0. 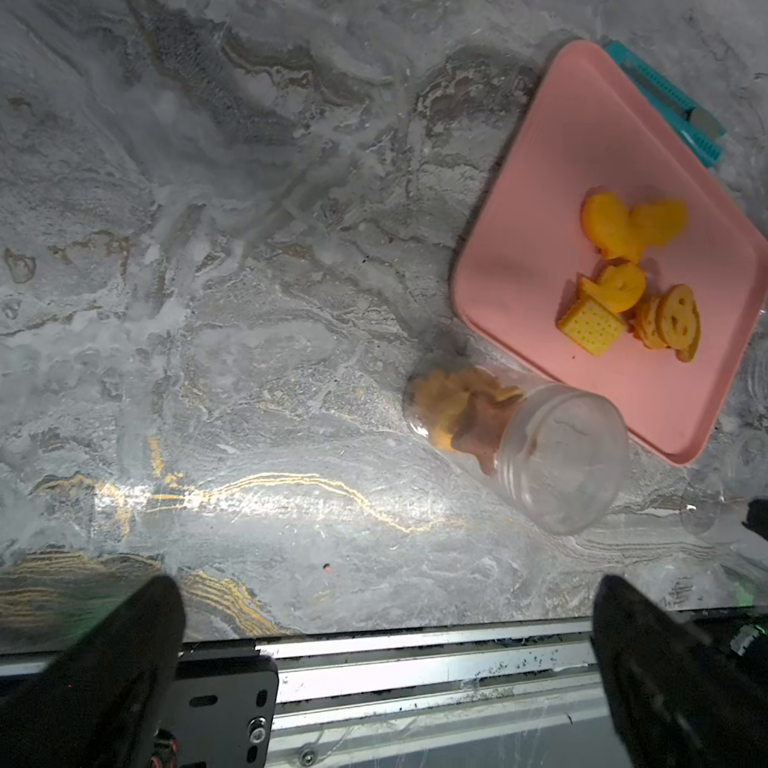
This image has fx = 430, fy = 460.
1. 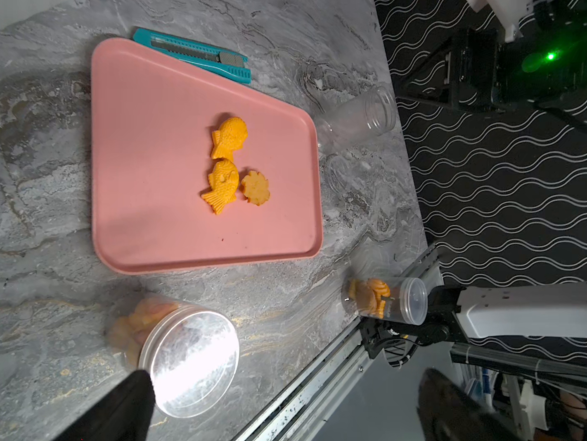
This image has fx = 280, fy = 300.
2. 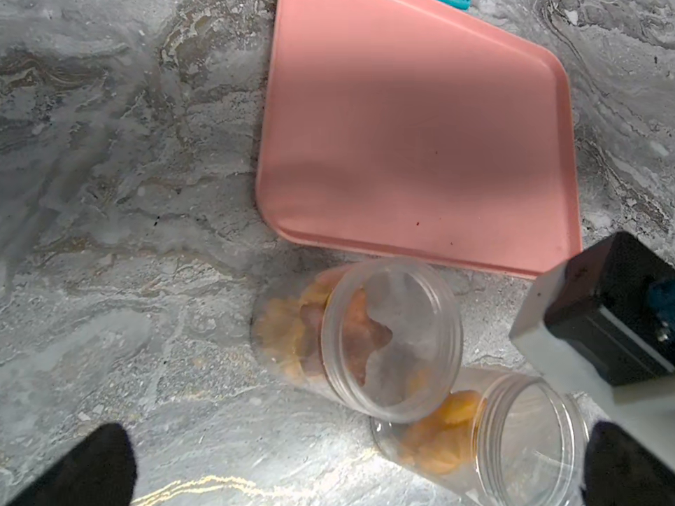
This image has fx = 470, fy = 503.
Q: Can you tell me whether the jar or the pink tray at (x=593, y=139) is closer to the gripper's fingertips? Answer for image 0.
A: the jar
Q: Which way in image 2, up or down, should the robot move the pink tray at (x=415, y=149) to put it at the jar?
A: down
